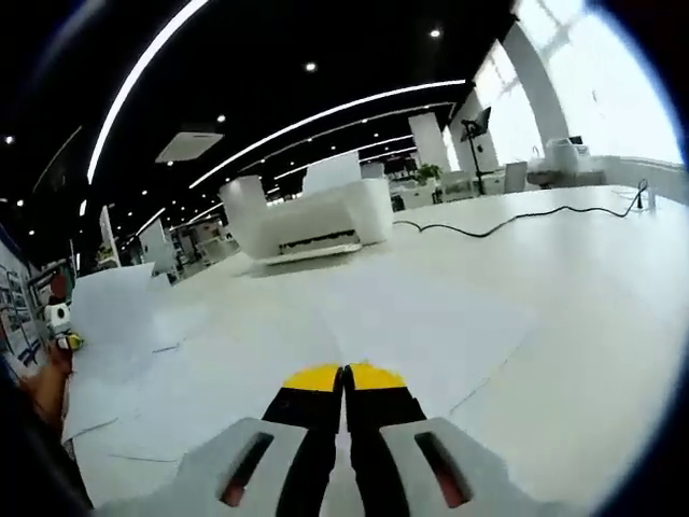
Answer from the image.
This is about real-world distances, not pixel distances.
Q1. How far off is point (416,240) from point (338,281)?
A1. About 0.206 m

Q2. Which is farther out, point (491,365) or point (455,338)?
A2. Point (455,338)

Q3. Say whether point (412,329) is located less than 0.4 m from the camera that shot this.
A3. Yep

